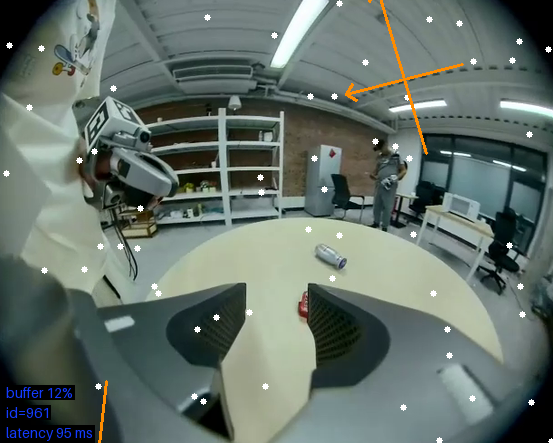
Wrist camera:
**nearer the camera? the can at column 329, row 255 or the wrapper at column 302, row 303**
the wrapper

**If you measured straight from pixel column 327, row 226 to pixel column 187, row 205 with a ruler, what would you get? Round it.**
114 inches

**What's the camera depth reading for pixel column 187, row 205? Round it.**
102 inches

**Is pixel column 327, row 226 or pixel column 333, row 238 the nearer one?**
pixel column 333, row 238

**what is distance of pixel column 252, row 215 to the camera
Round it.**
96 inches

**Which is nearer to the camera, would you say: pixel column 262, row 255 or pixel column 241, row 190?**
pixel column 262, row 255

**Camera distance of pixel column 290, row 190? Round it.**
123 inches

